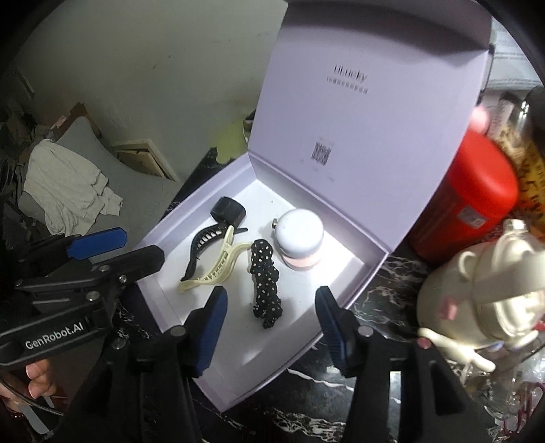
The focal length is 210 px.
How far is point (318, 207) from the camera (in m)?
0.236
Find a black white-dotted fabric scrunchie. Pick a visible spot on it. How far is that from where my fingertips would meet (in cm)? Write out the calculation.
Where the fingertips would meet: at (272, 292), depth ≈ 12.9 cm
Black white-dotted fabric scrunchie: at (267, 308), depth ≈ 21.0 cm
Ahead = object depth - fingertip depth = 21.0 - 12.9 = 8.1 cm
Right of the fingertips ≈ -0.5 cm
Down from the fingertips ≈ 4.0 cm
Distance = √(ahead² + right² + down²) = √(8.1² + (-0.5)² + 4.0²) = 9.0 cm
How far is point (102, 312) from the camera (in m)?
0.067
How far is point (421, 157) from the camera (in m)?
0.128
